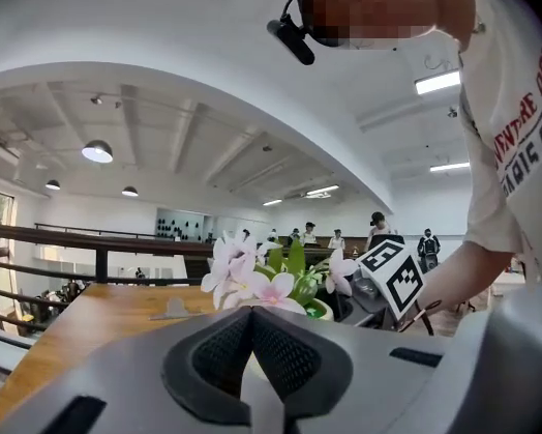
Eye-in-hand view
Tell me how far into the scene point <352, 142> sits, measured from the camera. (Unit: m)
2.65 m from the camera.
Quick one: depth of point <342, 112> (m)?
Its depth is about 2.55 m.
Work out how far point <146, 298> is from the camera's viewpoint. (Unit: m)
Approximately 0.47 m.
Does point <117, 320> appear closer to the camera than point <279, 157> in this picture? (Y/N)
Y
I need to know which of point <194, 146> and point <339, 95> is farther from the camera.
Point <194, 146>, by depth.
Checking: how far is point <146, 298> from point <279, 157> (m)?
The distance is about 4.77 m.
